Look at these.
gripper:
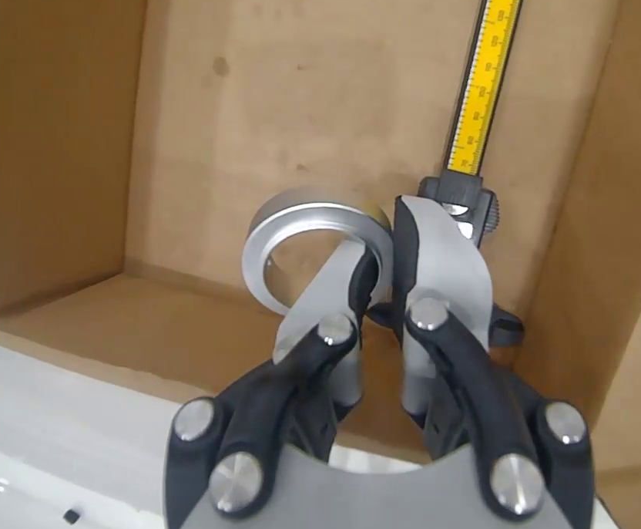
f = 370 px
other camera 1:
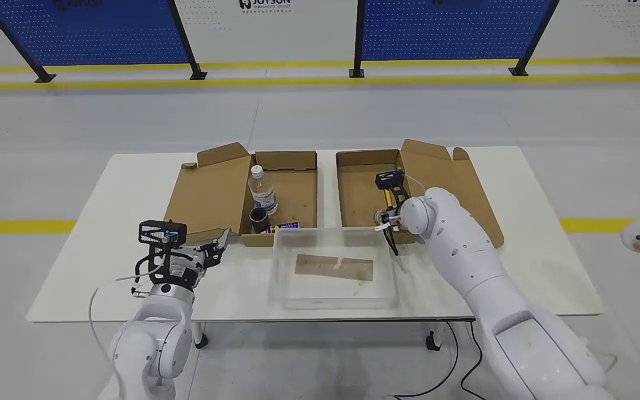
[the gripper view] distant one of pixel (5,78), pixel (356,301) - Pixel (5,78)
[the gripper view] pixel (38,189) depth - 15 cm
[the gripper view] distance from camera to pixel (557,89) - 13 cm
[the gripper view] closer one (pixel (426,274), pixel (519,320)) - Pixel (426,274)
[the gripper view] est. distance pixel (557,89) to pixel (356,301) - 12 cm
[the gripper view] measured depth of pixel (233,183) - 18 cm
